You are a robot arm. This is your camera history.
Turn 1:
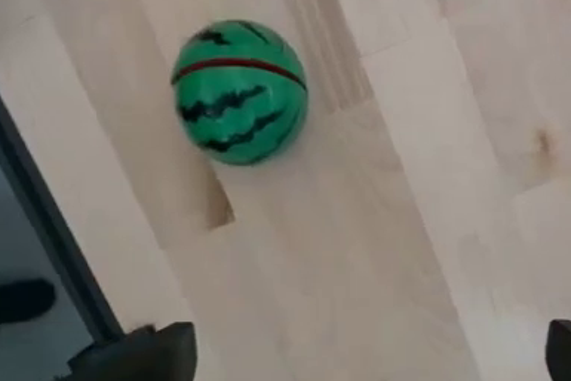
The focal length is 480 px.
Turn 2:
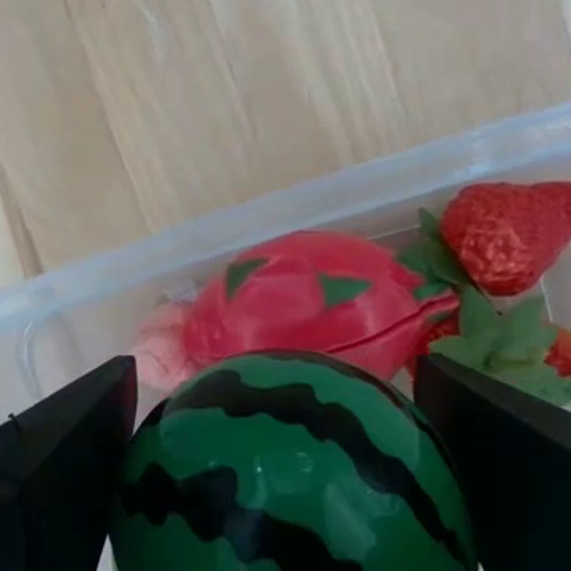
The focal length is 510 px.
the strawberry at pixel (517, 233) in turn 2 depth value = 12.9 cm.
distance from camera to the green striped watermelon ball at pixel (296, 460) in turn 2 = 6.7 cm.
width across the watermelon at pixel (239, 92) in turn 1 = 5.8 cm.
